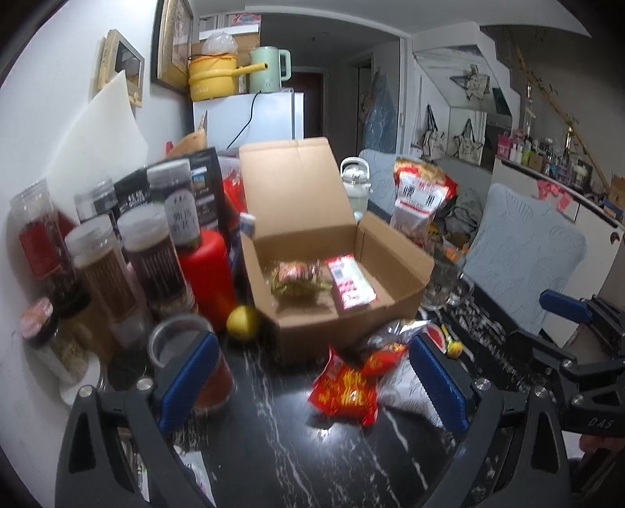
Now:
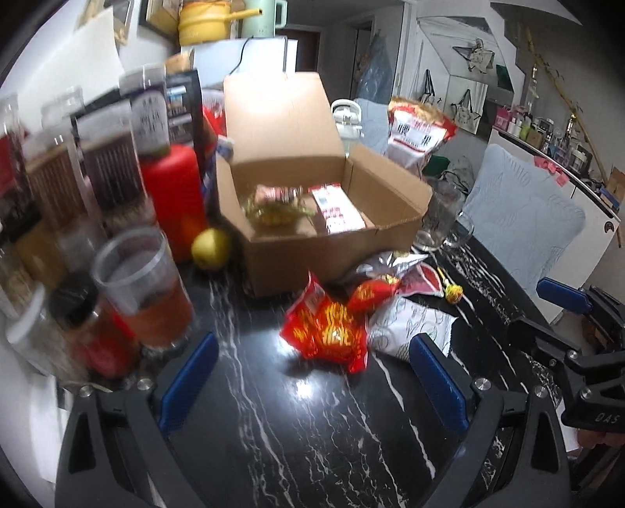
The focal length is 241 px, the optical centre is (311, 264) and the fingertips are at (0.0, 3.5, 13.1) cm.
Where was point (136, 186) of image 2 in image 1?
[179, 280]
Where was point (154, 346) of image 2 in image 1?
[201, 407]
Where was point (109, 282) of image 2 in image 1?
[161, 359]
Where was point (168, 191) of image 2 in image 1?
[203, 276]
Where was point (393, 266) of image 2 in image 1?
[399, 334]
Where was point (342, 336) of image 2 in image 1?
[356, 397]
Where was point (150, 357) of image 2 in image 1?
[197, 415]
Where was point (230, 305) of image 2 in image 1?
[263, 372]
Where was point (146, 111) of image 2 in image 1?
[178, 208]
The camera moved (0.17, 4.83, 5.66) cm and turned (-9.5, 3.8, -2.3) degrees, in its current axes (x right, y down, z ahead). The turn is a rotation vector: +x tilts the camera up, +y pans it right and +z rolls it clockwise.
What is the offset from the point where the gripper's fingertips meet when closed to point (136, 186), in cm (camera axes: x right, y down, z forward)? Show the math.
In image 1: (179, 280)
Lens distortion: too large to triangulate
Depth by eye ≈ 18.2 cm
Right of the camera ≈ -17.2 cm
Down from the camera ≈ -7.6 cm
Offset = (right, down, depth) - fingertips = (-17.2, -7.6, 18.2) - (0.0, 3.5, 13.1) = (-17.2, -11.1, 5.1) cm
If I closed now, would that point be between the fingertips? no
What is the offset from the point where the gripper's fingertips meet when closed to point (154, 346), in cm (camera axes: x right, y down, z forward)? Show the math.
In image 1: (201, 407)
Lens distortion: too large to triangulate
Depth by eye ≈ 20.6 cm
Right of the camera ≈ -16.7 cm
Down from the camera ≈ 8.7 cm
Offset = (right, down, depth) - fingertips = (-16.7, 8.7, 20.6) - (0.0, 3.5, 13.1) = (-16.7, 5.2, 7.5) cm
If I closed now, would that point be between the fingertips? no
